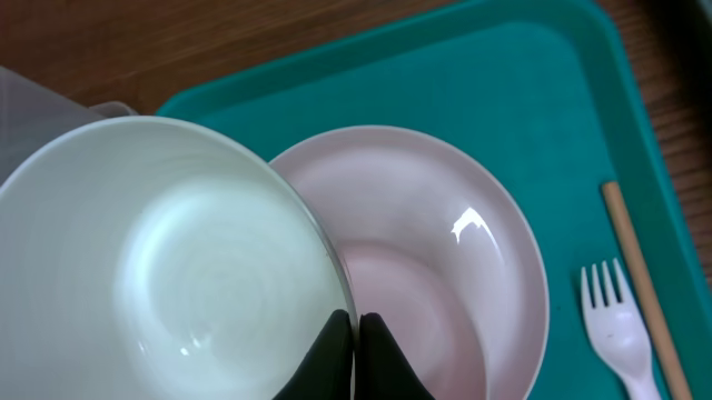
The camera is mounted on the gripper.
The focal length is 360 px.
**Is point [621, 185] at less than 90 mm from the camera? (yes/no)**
no

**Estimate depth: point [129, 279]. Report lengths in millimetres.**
129 mm, roughly.

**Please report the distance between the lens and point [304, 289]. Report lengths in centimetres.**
Estimated at 12.2 cm.

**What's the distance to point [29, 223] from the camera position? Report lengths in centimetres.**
Its depth is about 10.8 cm.

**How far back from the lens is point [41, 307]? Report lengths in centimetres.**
About 11.3 cm.

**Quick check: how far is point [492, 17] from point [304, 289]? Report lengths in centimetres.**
Estimated: 19.6 cm.

